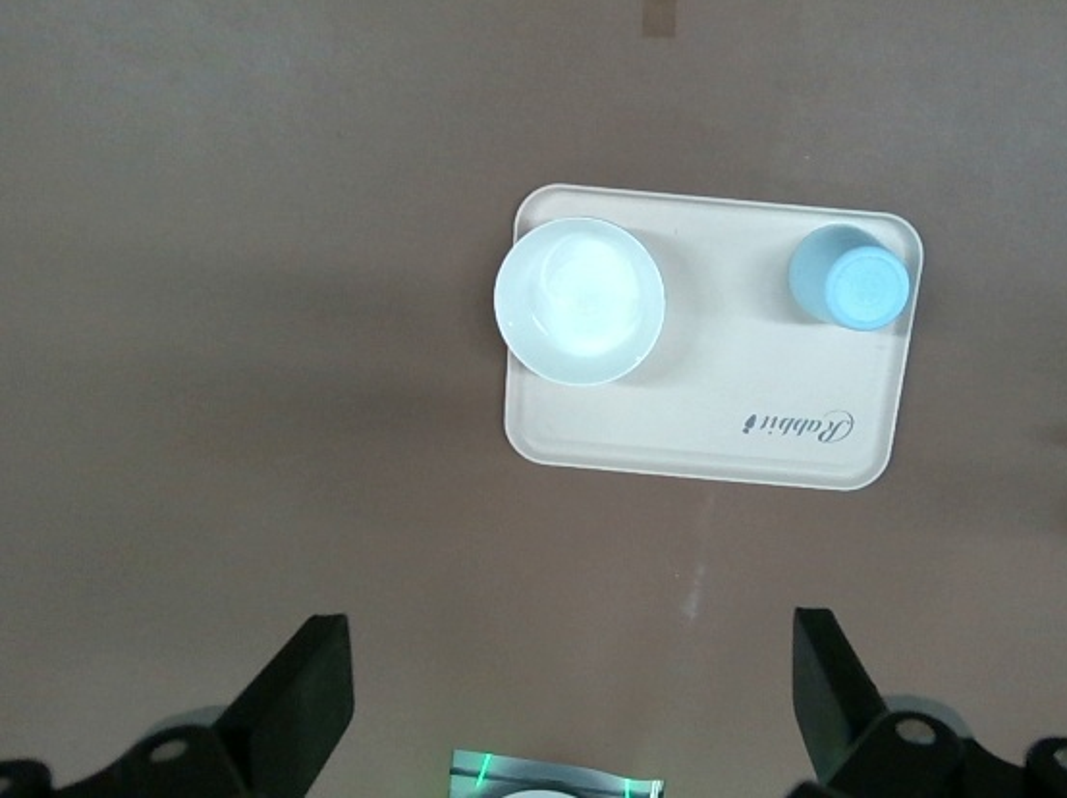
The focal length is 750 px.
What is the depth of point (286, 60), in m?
0.55
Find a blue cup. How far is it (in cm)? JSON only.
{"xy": [846, 278], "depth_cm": 46.6}
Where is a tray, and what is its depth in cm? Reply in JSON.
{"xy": [753, 392], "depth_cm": 59.2}
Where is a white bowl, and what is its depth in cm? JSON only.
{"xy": [581, 288], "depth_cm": 56.1}
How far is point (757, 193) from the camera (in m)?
0.56
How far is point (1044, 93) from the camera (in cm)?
53.8
